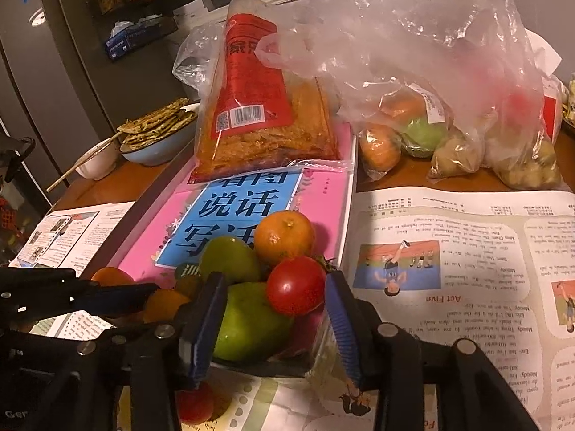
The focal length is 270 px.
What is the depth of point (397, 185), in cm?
24.0
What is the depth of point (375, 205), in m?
0.228
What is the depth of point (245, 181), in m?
0.303
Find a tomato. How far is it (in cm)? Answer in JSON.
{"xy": [295, 290], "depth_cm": 12.4}
